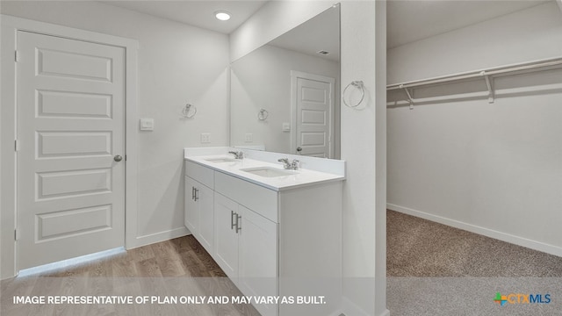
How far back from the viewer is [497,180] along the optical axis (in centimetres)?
273

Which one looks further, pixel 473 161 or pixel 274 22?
pixel 473 161

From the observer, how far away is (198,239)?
2391 mm

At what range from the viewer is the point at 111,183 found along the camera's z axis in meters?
2.40

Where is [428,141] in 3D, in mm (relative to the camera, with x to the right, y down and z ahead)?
(1928, -212, 3293)

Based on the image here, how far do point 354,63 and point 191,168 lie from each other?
184 cm

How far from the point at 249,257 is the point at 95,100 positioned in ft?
6.56

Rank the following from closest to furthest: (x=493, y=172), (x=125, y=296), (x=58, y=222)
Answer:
(x=125, y=296) < (x=58, y=222) < (x=493, y=172)

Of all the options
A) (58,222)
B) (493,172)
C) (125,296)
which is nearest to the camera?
(125,296)

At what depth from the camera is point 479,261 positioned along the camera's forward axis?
7.39 ft

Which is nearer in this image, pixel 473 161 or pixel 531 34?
pixel 531 34

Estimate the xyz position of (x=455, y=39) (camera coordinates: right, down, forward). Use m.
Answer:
(2.04, -1.38, 2.96)

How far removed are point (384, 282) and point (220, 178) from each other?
130cm

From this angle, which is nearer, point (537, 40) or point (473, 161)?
point (537, 40)

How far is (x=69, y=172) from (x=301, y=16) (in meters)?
2.37

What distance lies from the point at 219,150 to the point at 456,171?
2853mm

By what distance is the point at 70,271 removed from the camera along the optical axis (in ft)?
6.88

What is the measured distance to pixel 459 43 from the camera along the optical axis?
2.93 meters

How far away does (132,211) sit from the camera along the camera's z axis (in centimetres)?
250

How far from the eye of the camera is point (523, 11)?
2463mm

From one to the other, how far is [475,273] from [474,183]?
1247 mm

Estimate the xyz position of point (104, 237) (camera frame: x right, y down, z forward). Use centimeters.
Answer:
(-167, 75, 239)

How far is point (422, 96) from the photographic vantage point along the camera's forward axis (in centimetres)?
333
